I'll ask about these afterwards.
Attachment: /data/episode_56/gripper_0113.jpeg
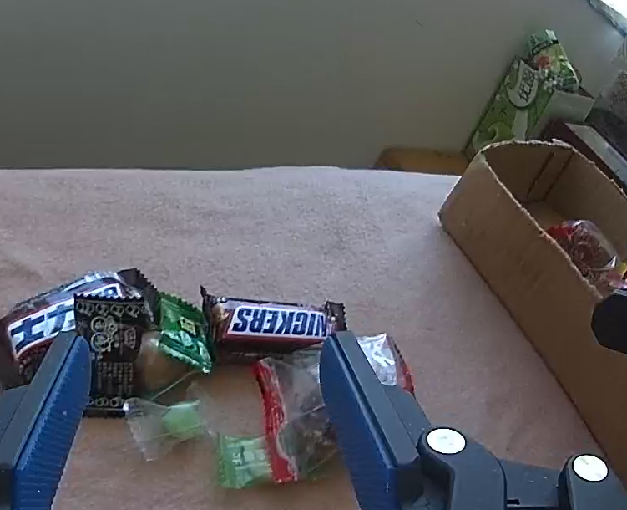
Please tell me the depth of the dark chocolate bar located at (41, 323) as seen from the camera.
I'd say 18.2 centimeters.
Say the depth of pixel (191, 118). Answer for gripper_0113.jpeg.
Pixel (191, 118) sits about 71.4 centimeters away.
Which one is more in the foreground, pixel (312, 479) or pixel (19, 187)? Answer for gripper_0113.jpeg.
Pixel (312, 479) is the nearer one.
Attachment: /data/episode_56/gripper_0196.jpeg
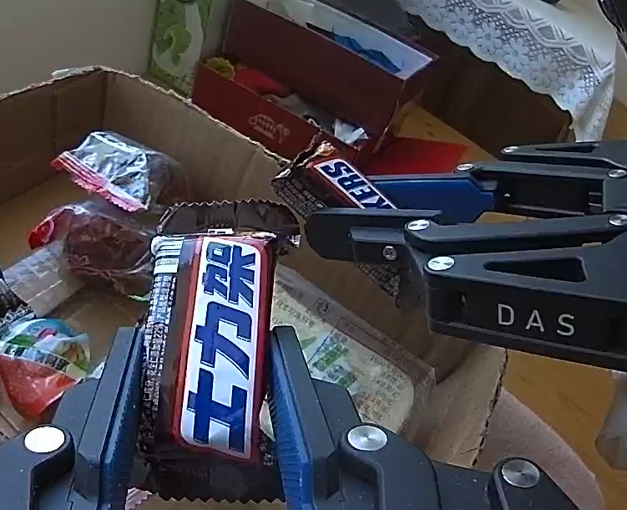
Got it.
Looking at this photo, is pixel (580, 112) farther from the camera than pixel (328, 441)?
Yes
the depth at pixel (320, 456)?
The camera is 8.1 centimeters from pixel (320, 456).
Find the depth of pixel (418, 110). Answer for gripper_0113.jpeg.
Roughly 91.4 centimeters from the viewpoint.
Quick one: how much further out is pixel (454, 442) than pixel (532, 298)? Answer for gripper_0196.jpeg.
Pixel (454, 442) is farther by 7.8 centimeters.
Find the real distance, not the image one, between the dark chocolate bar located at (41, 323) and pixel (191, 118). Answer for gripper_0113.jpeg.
It's about 58.3 centimeters.
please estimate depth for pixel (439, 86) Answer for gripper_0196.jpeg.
Estimated at 133.1 centimeters.
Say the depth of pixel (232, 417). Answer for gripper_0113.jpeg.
About 21.1 centimeters.
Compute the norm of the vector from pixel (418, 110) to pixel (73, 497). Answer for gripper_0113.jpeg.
87.9 centimeters
